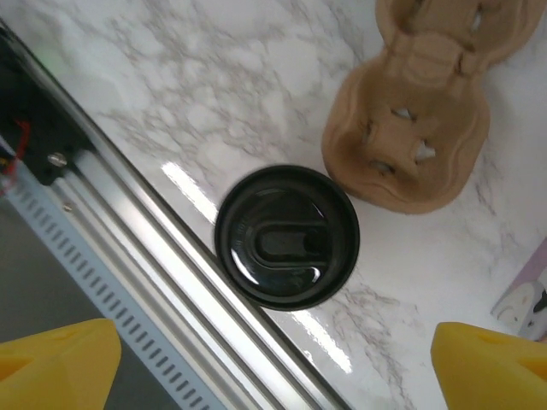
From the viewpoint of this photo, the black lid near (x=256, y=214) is 0.193 m away.
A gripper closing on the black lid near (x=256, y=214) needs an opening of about 0.085 m.
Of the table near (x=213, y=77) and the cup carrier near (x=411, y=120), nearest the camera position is the cup carrier.
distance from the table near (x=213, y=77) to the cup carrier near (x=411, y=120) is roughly 0.182 m
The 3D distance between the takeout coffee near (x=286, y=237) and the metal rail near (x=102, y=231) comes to 0.245 m.
